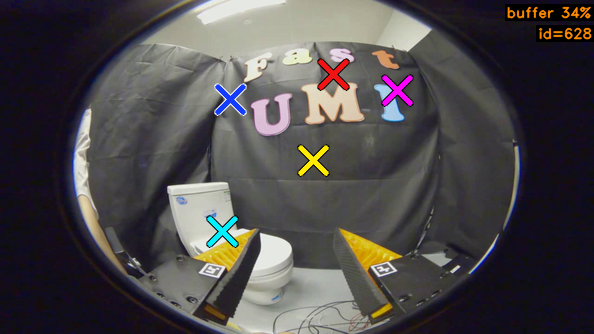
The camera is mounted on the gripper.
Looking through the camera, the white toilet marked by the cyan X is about 0.726m away.
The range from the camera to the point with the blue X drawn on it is 0.997m.
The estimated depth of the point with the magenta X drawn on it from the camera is 0.699m.
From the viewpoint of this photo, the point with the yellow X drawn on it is 0.905m away.
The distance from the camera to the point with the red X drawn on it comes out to 0.788m.
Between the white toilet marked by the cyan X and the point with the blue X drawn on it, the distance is 1.107m.
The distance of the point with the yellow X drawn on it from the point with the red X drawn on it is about 0.685m.
